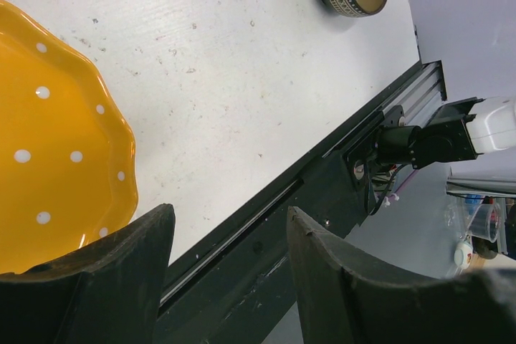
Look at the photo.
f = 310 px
The horizontal offset in the image from the tool tip to the orange white-dotted scalloped plate near (x=10, y=142) is 5.2 in left.
The orange white-dotted scalloped plate near (x=10, y=142) lies ahead of the gripper tips, along the gripper axis, by 1.9 in.
